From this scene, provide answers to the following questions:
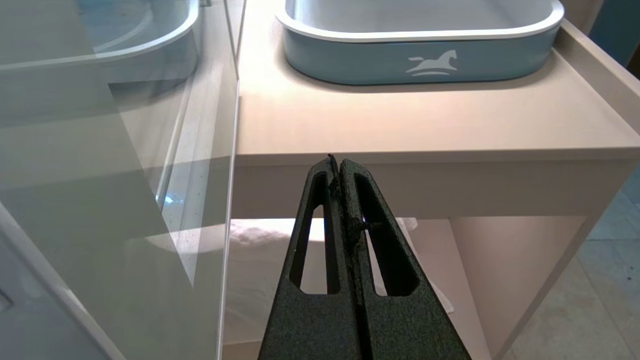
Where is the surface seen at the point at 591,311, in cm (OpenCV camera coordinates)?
(82.6, 40.1, 123.6)

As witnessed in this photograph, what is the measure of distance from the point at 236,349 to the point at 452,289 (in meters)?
0.457

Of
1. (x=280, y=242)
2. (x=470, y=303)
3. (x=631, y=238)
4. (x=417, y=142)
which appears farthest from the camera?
(x=631, y=238)

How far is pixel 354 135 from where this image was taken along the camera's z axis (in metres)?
0.408

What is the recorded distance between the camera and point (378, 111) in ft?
1.435

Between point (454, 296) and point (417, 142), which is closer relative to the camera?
point (417, 142)

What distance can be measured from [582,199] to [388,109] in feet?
0.785

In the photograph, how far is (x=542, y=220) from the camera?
57.8cm

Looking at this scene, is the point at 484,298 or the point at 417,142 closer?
the point at 417,142

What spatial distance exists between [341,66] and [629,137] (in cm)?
30.1

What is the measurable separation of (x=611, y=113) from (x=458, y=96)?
15.7 cm

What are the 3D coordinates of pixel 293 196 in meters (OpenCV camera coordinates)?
(-0.029, 0.017, 0.419)

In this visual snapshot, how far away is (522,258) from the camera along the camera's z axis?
635mm

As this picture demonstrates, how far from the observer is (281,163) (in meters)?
0.393

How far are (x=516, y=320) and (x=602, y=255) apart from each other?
95.7cm

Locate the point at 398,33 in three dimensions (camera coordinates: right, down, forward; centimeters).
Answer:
(8.5, -15.9, 44.6)

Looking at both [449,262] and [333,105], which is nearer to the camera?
[333,105]

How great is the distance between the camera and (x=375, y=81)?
47.3cm

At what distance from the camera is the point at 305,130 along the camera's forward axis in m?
0.415

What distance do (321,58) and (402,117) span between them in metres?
0.118

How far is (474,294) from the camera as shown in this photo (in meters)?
0.815

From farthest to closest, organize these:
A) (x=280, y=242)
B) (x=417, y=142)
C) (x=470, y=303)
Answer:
(x=470, y=303)
(x=280, y=242)
(x=417, y=142)

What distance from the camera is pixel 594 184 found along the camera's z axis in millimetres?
438
